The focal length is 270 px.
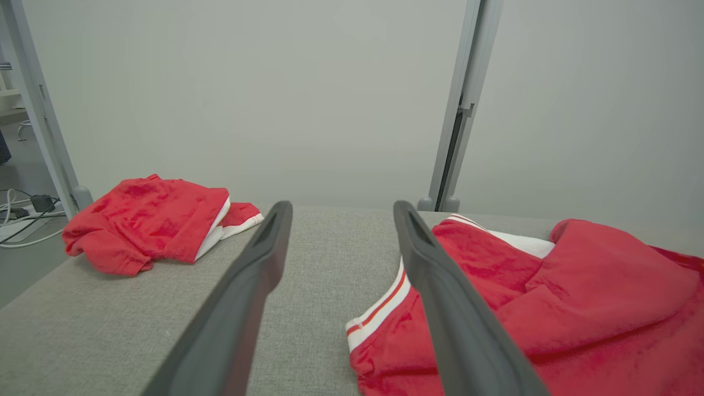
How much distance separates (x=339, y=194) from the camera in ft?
2.467

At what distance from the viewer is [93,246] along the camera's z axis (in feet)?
0.846

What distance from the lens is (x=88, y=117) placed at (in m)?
0.641

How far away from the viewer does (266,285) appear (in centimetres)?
7.8

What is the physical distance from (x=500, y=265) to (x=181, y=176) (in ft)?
2.591

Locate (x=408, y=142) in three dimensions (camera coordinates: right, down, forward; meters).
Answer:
(0.146, -0.174, 0.687)

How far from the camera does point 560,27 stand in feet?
1.869

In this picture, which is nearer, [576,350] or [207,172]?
[576,350]

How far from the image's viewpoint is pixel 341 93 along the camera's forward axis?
0.631 metres

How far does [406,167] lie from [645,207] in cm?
78.6

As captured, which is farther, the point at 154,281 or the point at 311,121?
the point at 311,121

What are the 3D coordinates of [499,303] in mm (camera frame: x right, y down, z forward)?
(139, 91, 244)

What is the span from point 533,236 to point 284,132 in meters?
0.580

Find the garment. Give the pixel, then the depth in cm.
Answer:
[578, 308], 21.1 cm

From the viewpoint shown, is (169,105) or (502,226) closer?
(502,226)

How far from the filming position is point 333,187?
29.22 inches

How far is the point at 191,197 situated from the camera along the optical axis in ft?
1.077

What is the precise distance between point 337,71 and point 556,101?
55.5 cm
